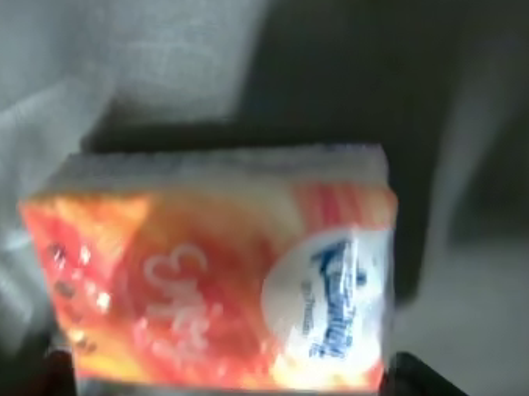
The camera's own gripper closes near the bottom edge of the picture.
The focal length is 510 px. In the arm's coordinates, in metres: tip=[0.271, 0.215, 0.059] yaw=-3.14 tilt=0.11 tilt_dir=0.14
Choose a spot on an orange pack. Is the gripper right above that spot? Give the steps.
Orange pack: at (213, 251)
Spot straight below the gripper: (222, 371)
Gap right in the picture ≈ -0.002 m
Gap up in the picture ≈ 0.026 m
Picture right, in the arm's axes = (cos(yaw), sin(yaw)) = (cos(-3.14), sin(-3.14)) = (-1.000, -0.002)
Picture up, in the arm's axes = (-sin(yaw), cos(yaw)) = (0.002, -1.000)
Move = gap right × picture right + gap up × picture up = -0.002 × (-1.000, -0.002) + 0.026 × (0.002, -1.000) = (0.002, -0.026) m
New position = tip + move = (0.271, 0.215) + (0.002, -0.026) = (0.273, 0.189) m
Distance to move = √(0.002² + (-0.026)²) = 0.026 m
Lined up (within 0.02 m)? 0.026 ≥ 0.02, so no
